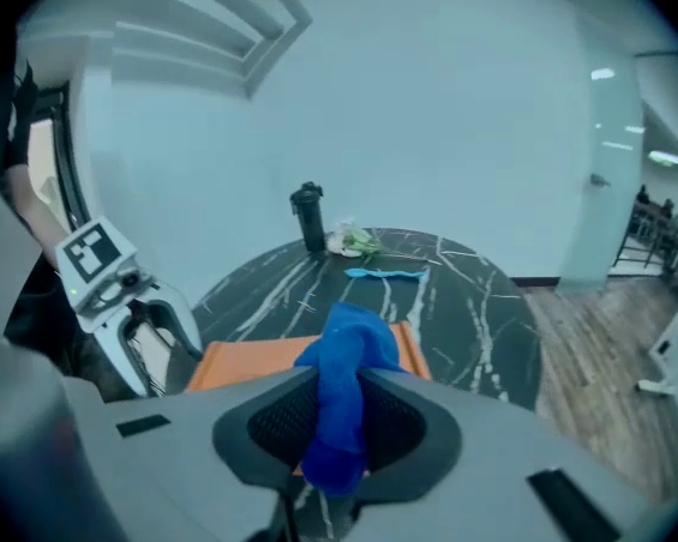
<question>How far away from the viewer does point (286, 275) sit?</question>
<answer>~49.2 centimetres</answer>
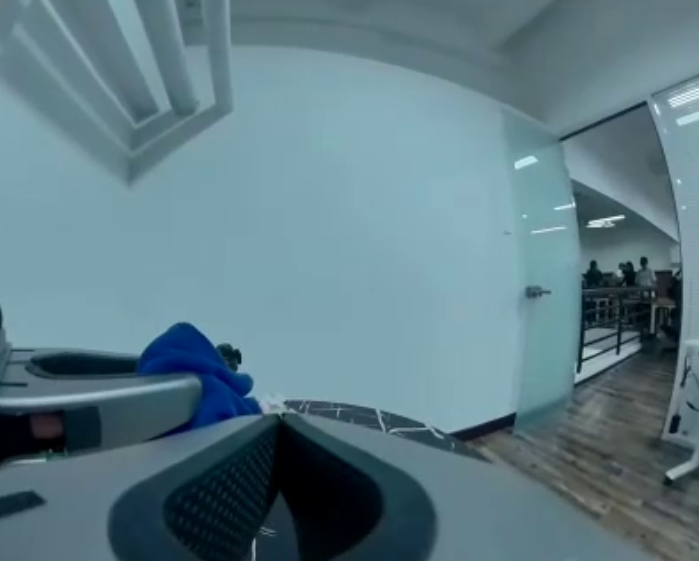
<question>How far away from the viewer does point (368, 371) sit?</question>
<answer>~139.5 centimetres</answer>
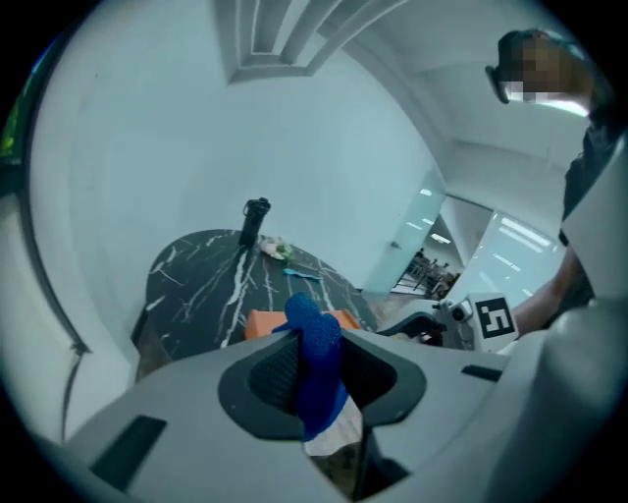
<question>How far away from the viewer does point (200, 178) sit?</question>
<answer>~89.3 centimetres</answer>
